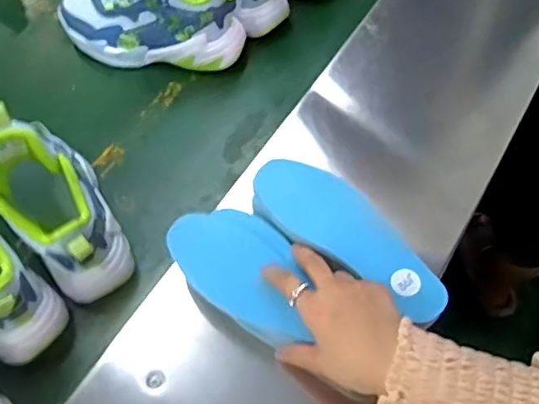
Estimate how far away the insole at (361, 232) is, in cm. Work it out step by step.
Edge pixels: (255, 173), (448, 302)
Physical size ≈ 22.0 cm
Size in the image = √((448 − 255)² + (302 − 173)²) = 232 px
Focal length ≈ 560 px
Distance = focal length × physical size / size in the image = 560 × 22.0 / 232 = 53.1 cm
